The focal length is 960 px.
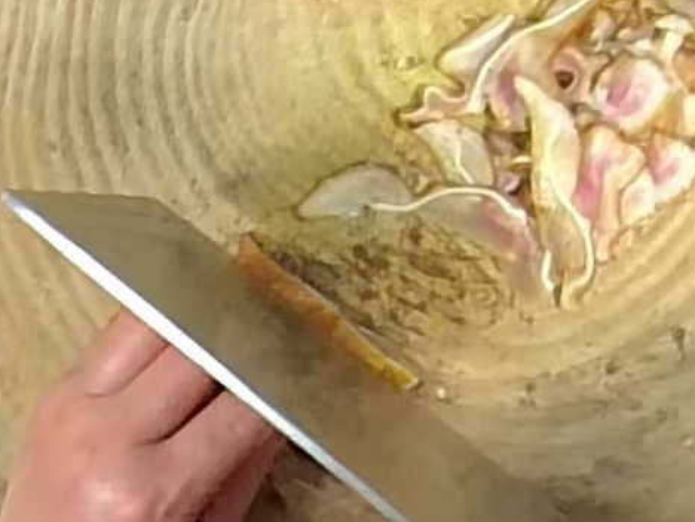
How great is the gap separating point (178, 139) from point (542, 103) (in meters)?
0.136

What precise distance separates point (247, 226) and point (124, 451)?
0.338 ft

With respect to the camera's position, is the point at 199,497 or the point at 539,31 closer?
the point at 199,497

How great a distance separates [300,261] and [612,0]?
0.157 metres

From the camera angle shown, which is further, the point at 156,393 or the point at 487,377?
the point at 487,377

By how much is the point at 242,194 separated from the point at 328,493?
0.116 meters

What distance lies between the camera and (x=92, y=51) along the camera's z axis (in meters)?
0.359

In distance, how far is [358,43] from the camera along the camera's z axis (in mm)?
363

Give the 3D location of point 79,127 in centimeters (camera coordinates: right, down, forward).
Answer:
(-10.0, -5.1, 36.1)

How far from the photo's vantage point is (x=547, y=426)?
0.368 m

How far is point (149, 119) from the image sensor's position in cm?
36.2

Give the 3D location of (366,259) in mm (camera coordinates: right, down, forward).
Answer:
(7, -1, 365)

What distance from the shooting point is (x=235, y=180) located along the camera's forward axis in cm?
36.3

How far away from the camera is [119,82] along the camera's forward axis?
0.361 meters

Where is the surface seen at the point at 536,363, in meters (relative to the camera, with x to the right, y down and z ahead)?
(0.072, 0.038, 0.368)

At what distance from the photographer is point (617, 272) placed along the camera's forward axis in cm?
36.9

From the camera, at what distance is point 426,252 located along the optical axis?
365 millimetres

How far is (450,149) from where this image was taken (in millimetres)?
359

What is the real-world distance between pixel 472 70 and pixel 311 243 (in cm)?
8.9

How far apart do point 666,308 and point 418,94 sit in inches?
4.91

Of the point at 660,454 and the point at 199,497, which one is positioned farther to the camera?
the point at 660,454
